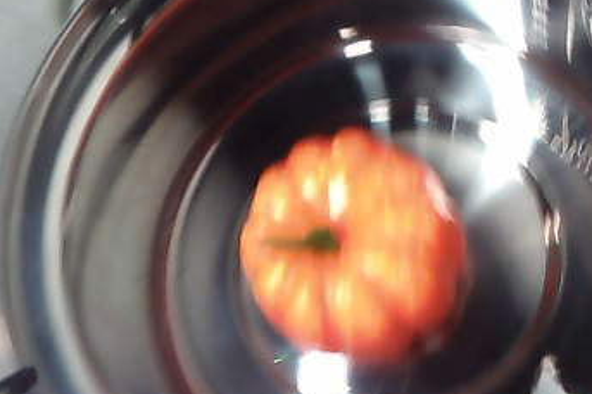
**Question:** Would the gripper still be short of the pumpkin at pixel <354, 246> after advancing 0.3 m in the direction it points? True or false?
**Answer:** false

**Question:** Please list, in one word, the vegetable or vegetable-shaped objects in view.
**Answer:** Pumpkin

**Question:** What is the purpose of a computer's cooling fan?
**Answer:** A cooling fan moves heat away from the computer's components to prevent overheating.

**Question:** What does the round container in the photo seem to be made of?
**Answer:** The container seems to be made of shiny metal.

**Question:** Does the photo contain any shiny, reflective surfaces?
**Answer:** Yes, it does.

